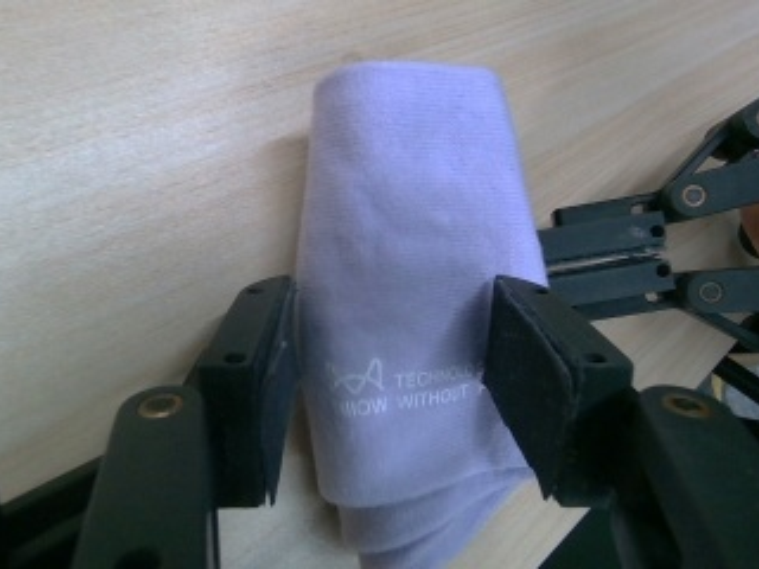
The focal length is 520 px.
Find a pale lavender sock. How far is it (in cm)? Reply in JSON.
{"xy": [418, 228], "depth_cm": 8.7}
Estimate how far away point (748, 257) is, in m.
0.219
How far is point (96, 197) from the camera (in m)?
0.099
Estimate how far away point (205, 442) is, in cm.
6.1
